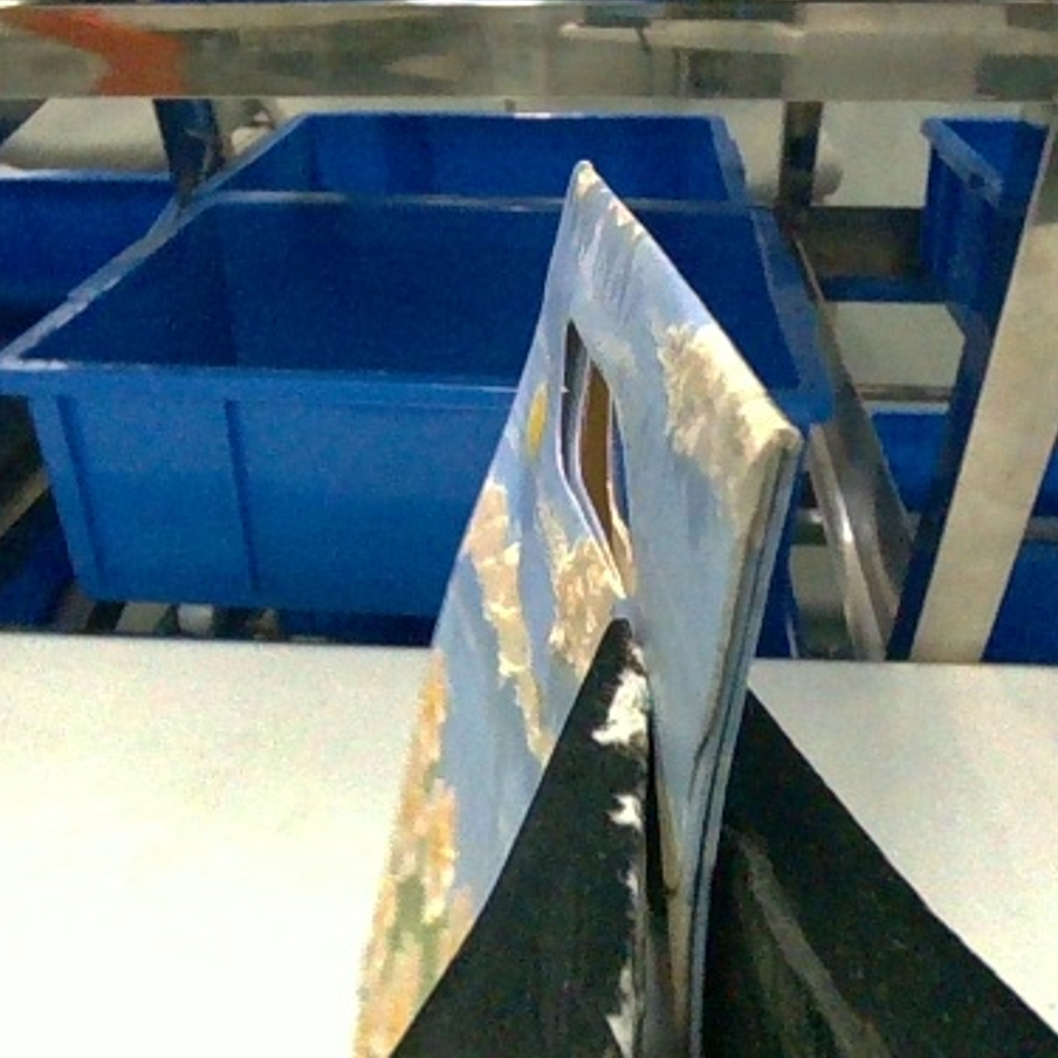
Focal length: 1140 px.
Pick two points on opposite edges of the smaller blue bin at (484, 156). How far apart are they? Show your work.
True size: about 47.5 cm
Edges: (252, 154), (740, 160)
Size in the image = sqrt((740 - 252)^2 + (160 - 154)^2) = 488 px
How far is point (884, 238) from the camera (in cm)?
127.5
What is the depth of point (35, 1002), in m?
0.48
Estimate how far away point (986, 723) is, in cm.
57.5
